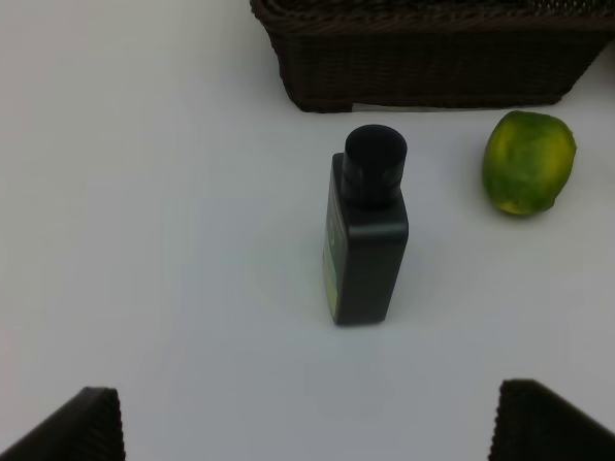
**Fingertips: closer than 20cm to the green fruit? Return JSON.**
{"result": false}

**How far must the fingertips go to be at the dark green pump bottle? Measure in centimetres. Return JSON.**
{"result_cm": 21.9}

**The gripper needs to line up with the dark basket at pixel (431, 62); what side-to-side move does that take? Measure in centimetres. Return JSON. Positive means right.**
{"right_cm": 10.6}

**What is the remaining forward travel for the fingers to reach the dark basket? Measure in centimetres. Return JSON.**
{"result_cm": 39.7}

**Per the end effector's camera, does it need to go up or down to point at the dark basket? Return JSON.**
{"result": "up"}

